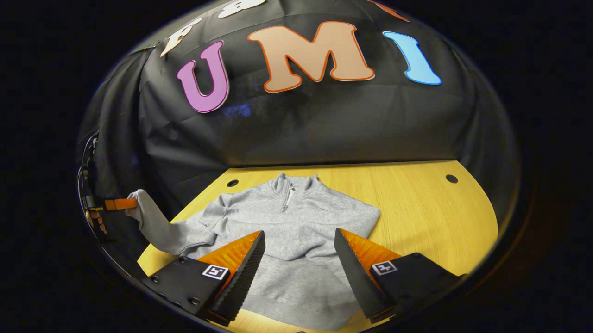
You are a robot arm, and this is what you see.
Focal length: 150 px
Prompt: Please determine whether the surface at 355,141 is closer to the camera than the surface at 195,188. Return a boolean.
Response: true

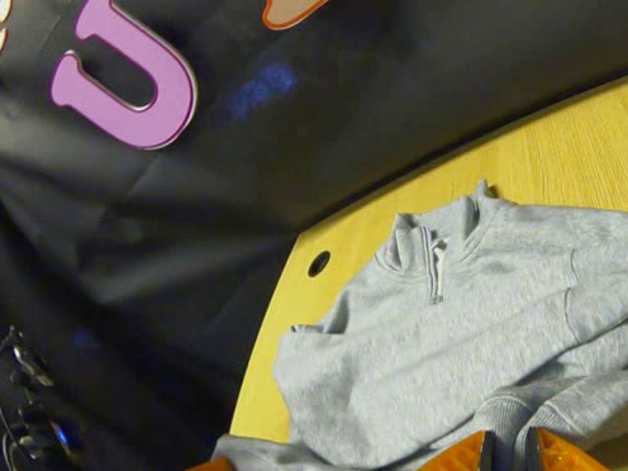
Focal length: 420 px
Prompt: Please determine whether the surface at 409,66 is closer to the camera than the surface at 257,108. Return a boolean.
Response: true

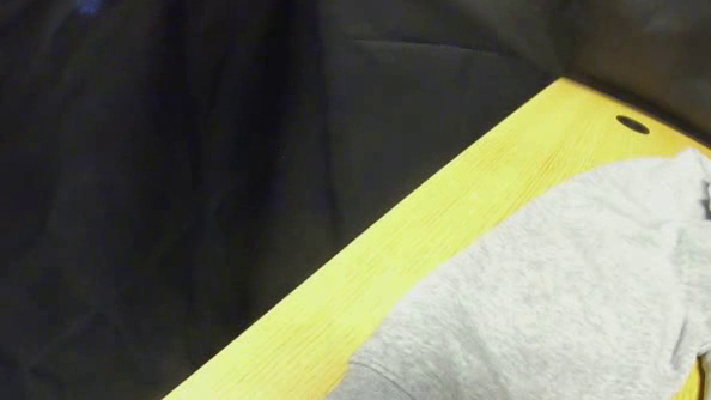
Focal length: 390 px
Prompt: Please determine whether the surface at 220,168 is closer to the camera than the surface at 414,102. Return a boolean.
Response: true

